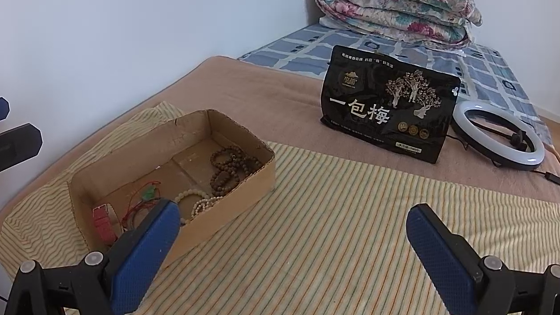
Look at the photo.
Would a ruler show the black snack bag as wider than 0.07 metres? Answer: Yes.
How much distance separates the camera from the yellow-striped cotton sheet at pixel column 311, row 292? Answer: 0.254 metres.
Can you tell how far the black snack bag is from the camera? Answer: 0.446 metres.
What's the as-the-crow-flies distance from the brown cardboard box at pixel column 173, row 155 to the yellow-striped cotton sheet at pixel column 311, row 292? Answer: 0.297 metres.
